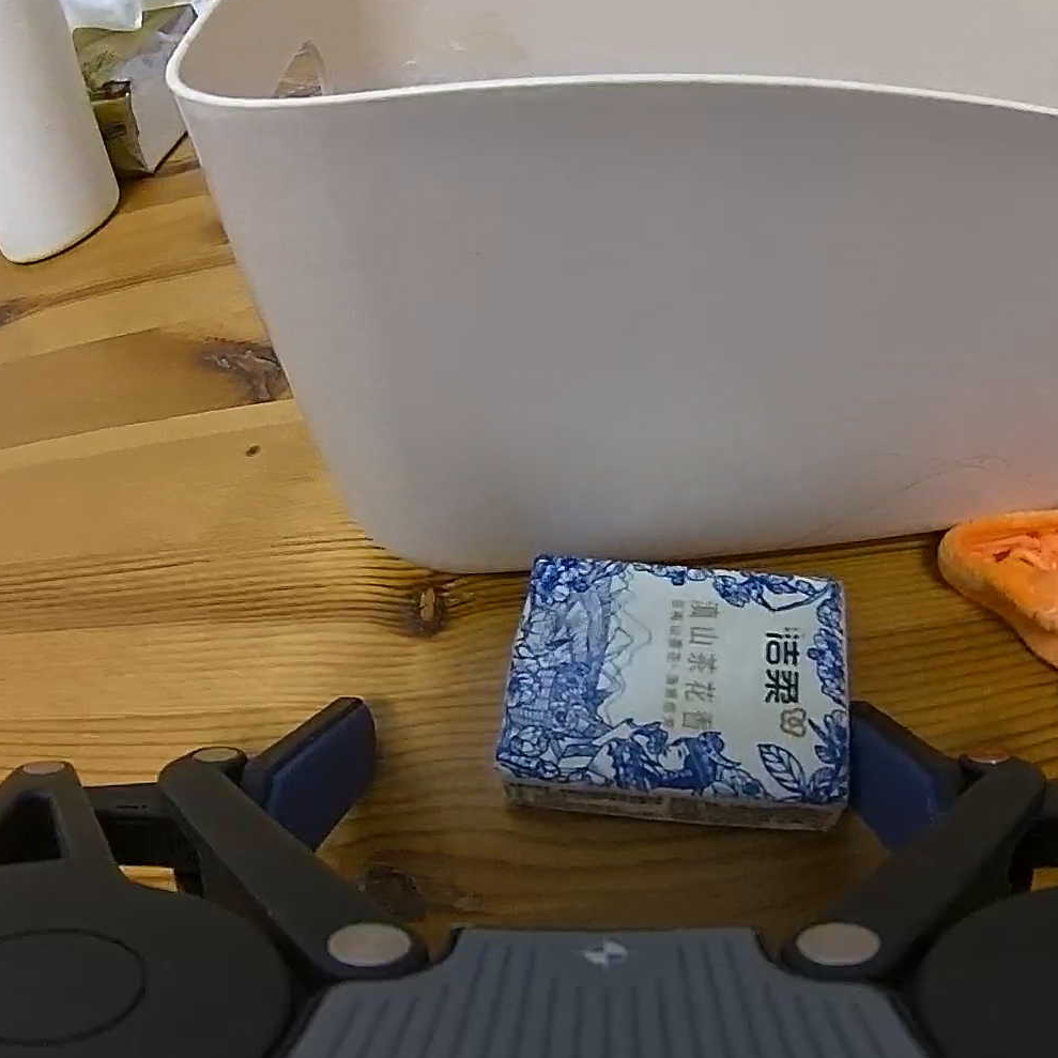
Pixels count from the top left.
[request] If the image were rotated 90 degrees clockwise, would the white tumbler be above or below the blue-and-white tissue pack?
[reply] above
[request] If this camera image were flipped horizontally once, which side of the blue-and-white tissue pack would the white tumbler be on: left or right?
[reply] right
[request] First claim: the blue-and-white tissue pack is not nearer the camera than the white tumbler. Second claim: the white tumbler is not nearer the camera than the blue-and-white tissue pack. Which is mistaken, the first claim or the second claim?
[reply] the first claim
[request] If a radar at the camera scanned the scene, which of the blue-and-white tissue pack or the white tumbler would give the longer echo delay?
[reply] the white tumbler
